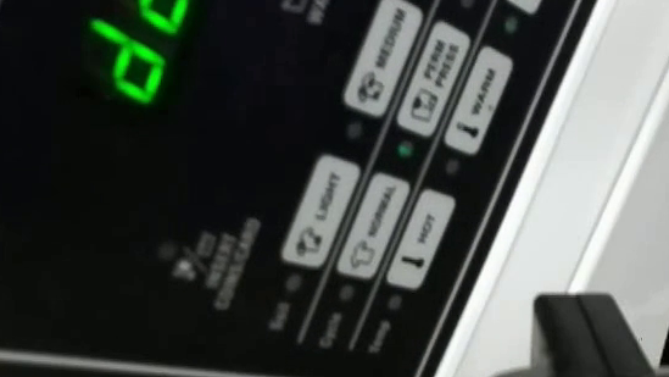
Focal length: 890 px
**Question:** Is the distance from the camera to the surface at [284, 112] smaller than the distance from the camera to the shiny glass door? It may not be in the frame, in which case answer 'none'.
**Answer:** none

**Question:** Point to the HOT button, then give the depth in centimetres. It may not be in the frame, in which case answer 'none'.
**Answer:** [421, 240], 20.8 cm

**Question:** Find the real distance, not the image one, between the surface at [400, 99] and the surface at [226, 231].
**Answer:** Close to 4.7 cm.

